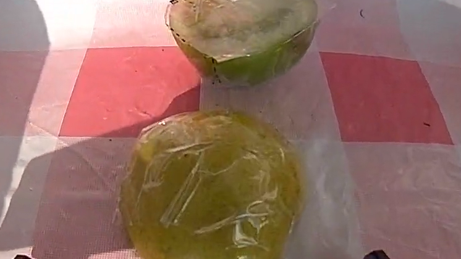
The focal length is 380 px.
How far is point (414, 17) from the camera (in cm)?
18.9
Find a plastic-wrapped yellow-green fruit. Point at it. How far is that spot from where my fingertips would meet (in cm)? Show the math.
Where the fingertips would meet: pixel (199, 253), depth ≈ 13.1 cm
Plastic-wrapped yellow-green fruit: pixel (210, 194), depth ≈ 10.1 cm
Ahead = object depth − fingertip depth = 10.1 − 13.1 = -3.0 cm
Right of the fingertips ≈ 0.3 cm
Down from the fingertips ≈ -2.4 cm
Total distance = √(ahead² + right² + down²) = √((-3.0)² + 0.3² + (-2.4)²) = 3.9 cm
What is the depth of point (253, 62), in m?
0.128
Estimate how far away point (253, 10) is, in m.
0.139
